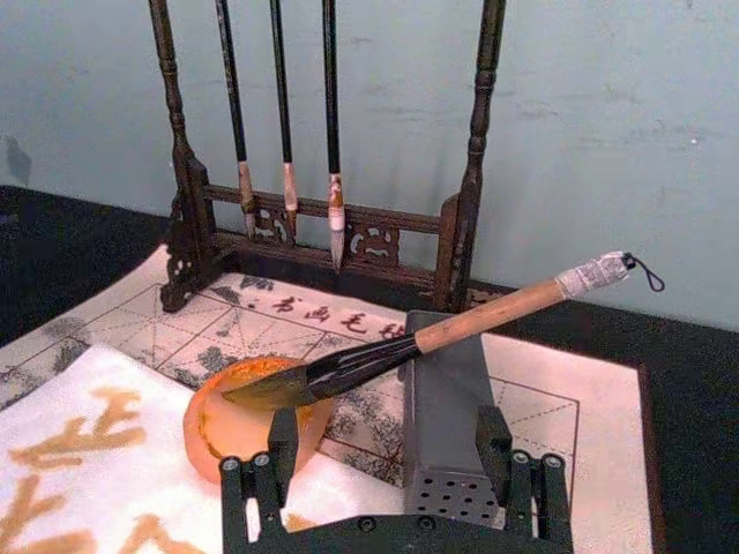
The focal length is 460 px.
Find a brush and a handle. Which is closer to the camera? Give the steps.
Brush: at (340, 372), depth ≈ 25.6 cm
Handle: at (602, 271), depth ≈ 21.5 cm
Depths: 21.5 < 25.6
Closer: handle
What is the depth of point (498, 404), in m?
0.32
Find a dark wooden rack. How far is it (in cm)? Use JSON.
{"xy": [201, 248], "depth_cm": 43.4}
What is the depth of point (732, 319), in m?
0.39
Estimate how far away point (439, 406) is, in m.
0.24
